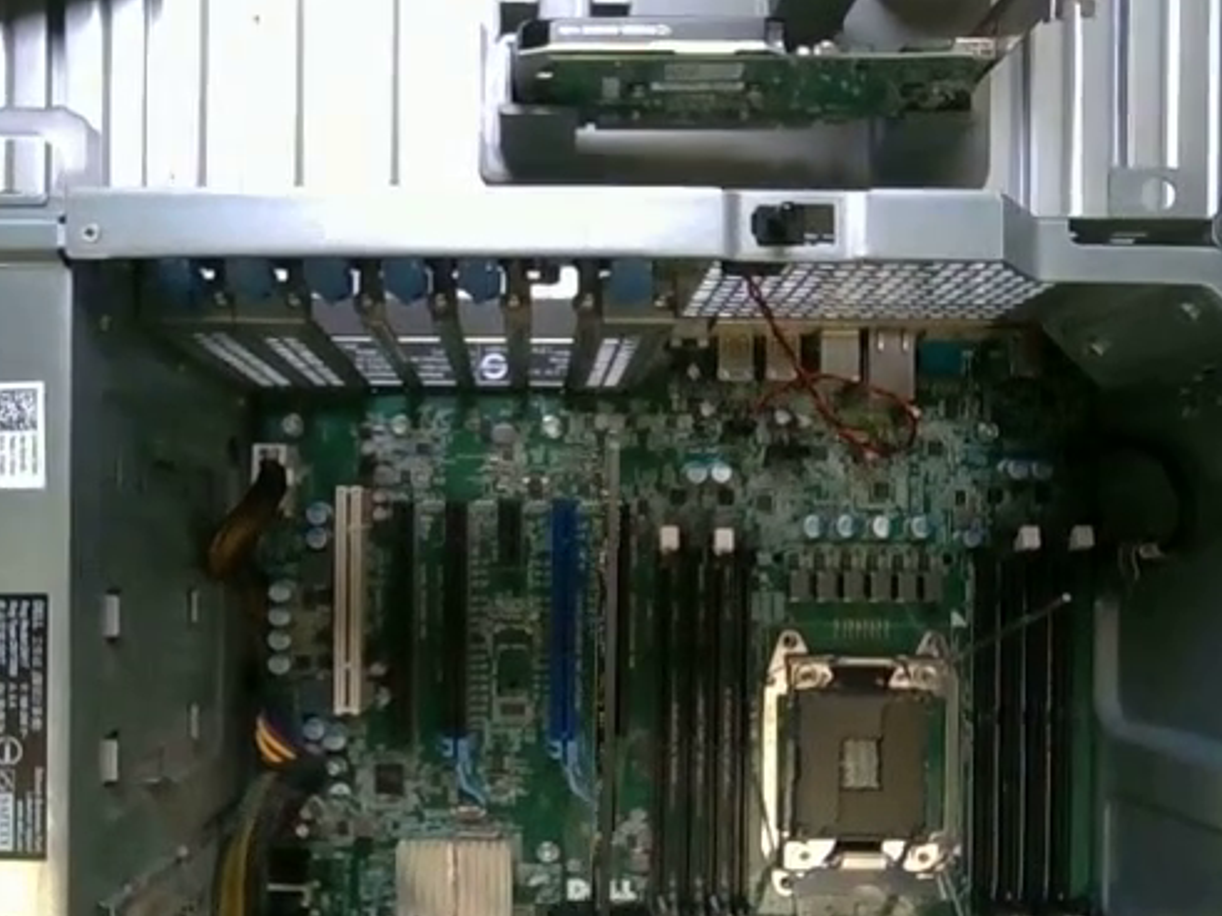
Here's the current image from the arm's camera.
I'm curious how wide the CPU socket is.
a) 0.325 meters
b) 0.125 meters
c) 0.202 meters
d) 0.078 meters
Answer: d) 0.078 meters
